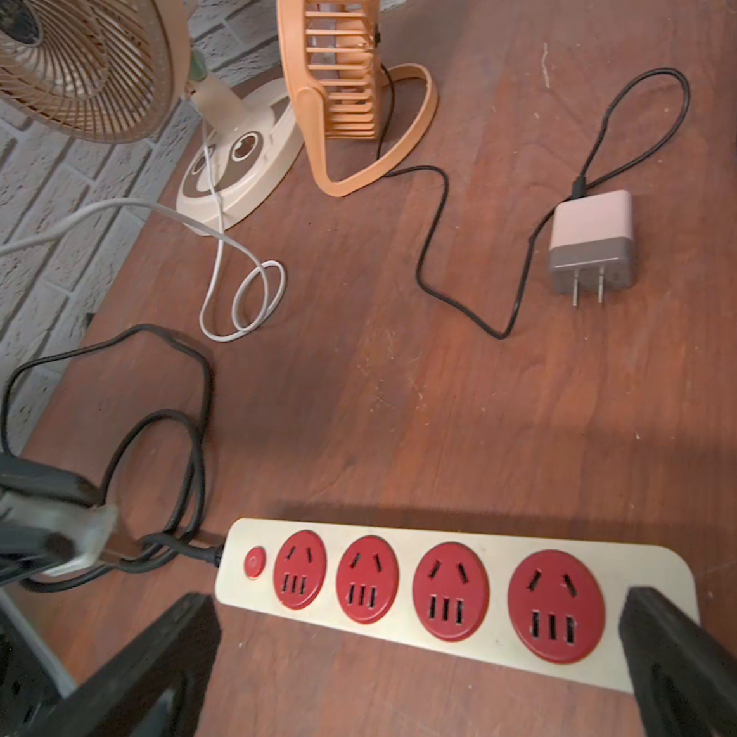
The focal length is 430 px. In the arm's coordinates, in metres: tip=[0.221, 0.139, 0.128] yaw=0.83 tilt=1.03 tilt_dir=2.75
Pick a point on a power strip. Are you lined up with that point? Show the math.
Power strip: at (451, 591)
Going straight down, the gripper lands at: (537, 616)
Gap right in the picture ~ -0.036 m
Gap up in the picture ~ 0.008 m
Picture right, in the arm's axes = (cos(yaw), sin(yaw)) = (cos(0.83), sin(0.83)) = (0.675, 0.738)
Picture up, in the arm's axes = (-sin(yaw), cos(yaw)) = (-0.738, 0.675)
Move = gap right * picture right + gap up * picture up = -0.036 * (0.675, 0.738) + 0.008 * (-0.738, 0.675) = (-0.030, -0.021) m
Goal = tip + move = (0.221, 0.139) + (-0.030, -0.021) = (0.191, 0.118) m
Distance to move = sqrt((-0.030)**2 + (-0.021)**2) = 0.037 m
Lined up (within 0.02 m)? 0.037 >= 0.02, so no
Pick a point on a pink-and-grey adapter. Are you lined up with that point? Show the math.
Pink-and-grey adapter: at (594, 241)
Going straight down, the gripper lands at: (537, 616)
Gap right in the picture ~ 0.047 m
Gap up in the picture ~ 0.158 m
Picture right, in the arm's axes = (cos(yaw), sin(yaw)) = (cos(0.83), sin(0.83)) = (0.675, 0.738)
Picture up, in the arm's axes = (-sin(yaw), cos(yaw)) = (-0.738, 0.675)
Move = gap right * picture right + gap up * picture up = 0.047 * (0.675, 0.738) + 0.158 * (-0.738, 0.675) = (-0.085, 0.141) m
Goal = tip + move = (0.221, 0.139) + (-0.085, 0.141) = (0.136, 0.280) m
Distance to move = sqrt((-0.085)**2 + 0.141**2) = 0.165 m
Lined up (within 0.02 m)? 0.165 >= 0.02, so no
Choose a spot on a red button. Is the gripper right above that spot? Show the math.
Red button: at (255, 563)
Going straight down, the gripper lands at: (537, 616)
Gap right in the picture ~ -0.158 m
Gap up in the picture ~ 0.023 m
Picture right, in the arm's axes = (cos(yaw), sin(yaw)) = (cos(0.83), sin(0.83)) = (0.675, 0.738)
Picture up, in the arm's axes = (-sin(yaw), cos(yaw)) = (-0.738, 0.675)
Move = gap right * picture right + gap up * picture up = -0.158 * (0.675, 0.738) + 0.023 * (-0.738, 0.675) = (-0.124, -0.101) m
Goal = tip + move = (0.221, 0.139) + (-0.124, -0.101) = (0.097, 0.038) m
Distance to move = sqrt((-0.124)**2 + (-0.101)**2) = 0.160 m
Lined up (within 0.02 m)? 0.160 >= 0.02, so no
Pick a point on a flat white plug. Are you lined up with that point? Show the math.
Flat white plug: at (30, 516)
Going straight down, the gripper lands at: (537, 616)
Gap right in the picture ~ -0.141 m
Gap up in the picture ~ 0.027 m
Picture right, in the arm's axes = (cos(yaw), sin(yaw)) = (cos(0.83), sin(0.83)) = (0.675, 0.738)
Picture up, in the arm's axes = (-sin(yaw), cos(yaw)) = (-0.738, 0.675)
Move = gap right * picture right + gap up * picture up = -0.141 * (0.675, 0.738) + 0.027 * (-0.738, 0.675) = (-0.115, -0.086) m
Goal = tip + move = (0.221, 0.139) + (-0.115, -0.086) = (0.106, 0.053) m
Distance to move = sqrt((-0.115)**2 + (-0.086)**2) = 0.144 m
Lined up (within 0.02 m)? 0.144 >= 0.02, so no
